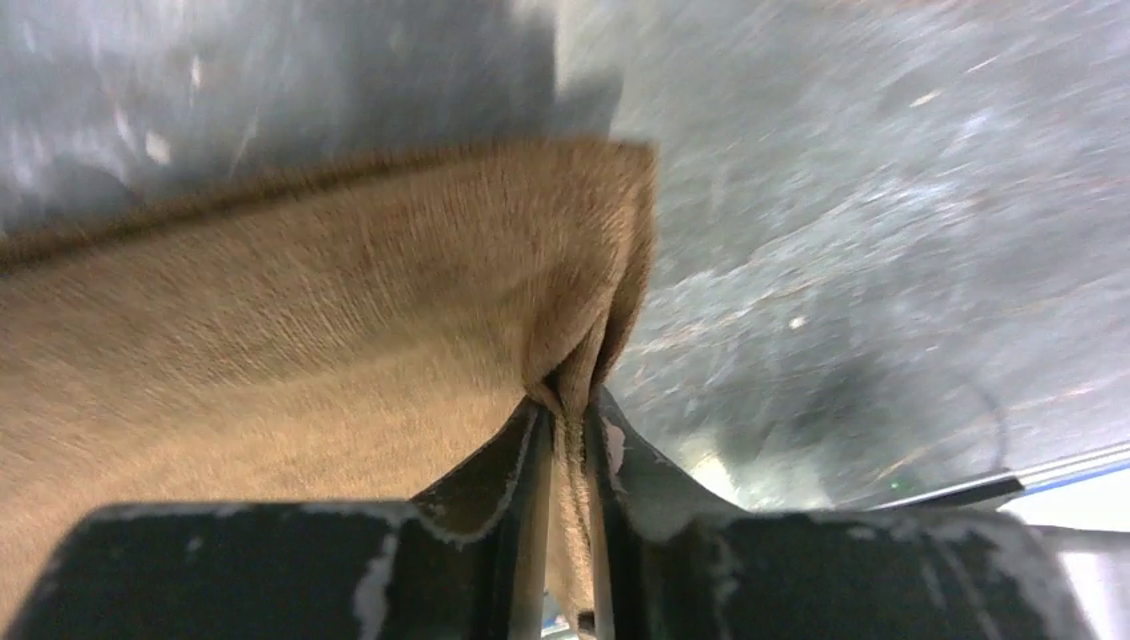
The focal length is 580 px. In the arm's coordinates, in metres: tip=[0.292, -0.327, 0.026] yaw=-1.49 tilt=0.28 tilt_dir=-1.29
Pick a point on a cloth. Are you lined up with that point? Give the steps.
Cloth: at (280, 340)
Where the gripper would land: (552, 354)
Offset right in the picture ~ -0.061 m
Offset up in the picture ~ 0.030 m
Picture right, in the arm's axes = (cos(yaw), sin(yaw)) = (cos(-1.49), sin(-1.49)) = (0.081, -0.997)
Picture up, in the arm's axes = (-sin(yaw), cos(yaw)) = (0.997, 0.081)
Move = offset right * picture right + offset up * picture up = -0.061 * (0.081, -0.997) + 0.030 * (0.997, 0.081) = (0.025, 0.063) m
Goal = tip + move = (0.292, -0.327) + (0.025, 0.063) = (0.317, -0.264) m
Distance to move = sqrt(0.025**2 + 0.063**2) = 0.068 m
Lined up (within 0.02 m)? 0.068 >= 0.02, so no
